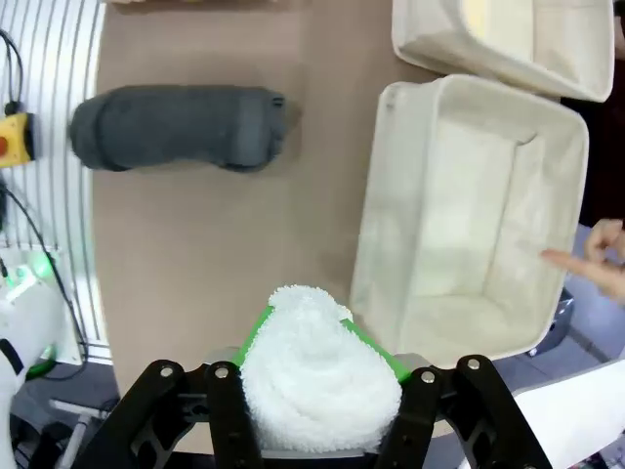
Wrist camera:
How much farther pixel (53, 402) is than the white towel at (316, 391) from the camera: 42 in.
How much farther pixel (551, 190) is than pixel (363, 375) from the camera: 10 in.
How much farther pixel (502, 309) is than pixel (428, 60) from the camera: 3 in.
From the lens, pixel (337, 427) is about 3 in away.
The distance between the camera and pixel (507, 252) comes out to 17 in.
From pixel (53, 402) to pixel (502, 309) it is 68 in.
Pixel (551, 190) lies at a distance from the white towel at (316, 391) of about 16 in.
